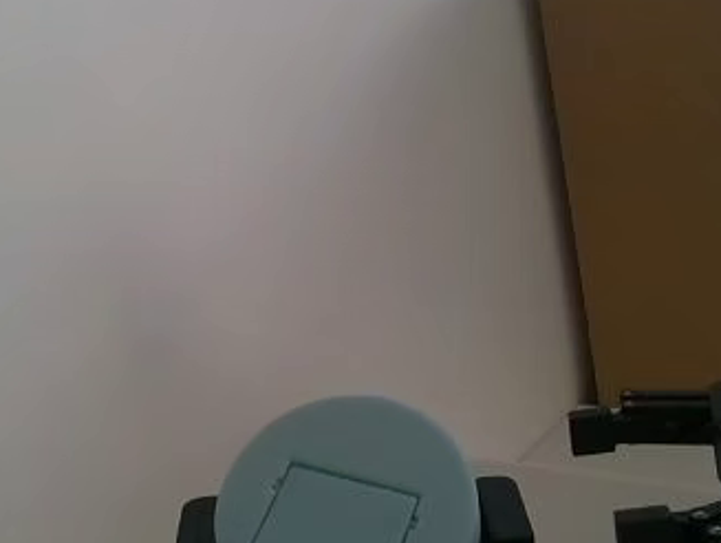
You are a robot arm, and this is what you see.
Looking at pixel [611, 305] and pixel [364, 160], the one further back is pixel [611, 305].
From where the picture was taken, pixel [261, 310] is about 0.61 metres away.
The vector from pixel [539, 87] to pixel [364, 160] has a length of 0.31 metres.
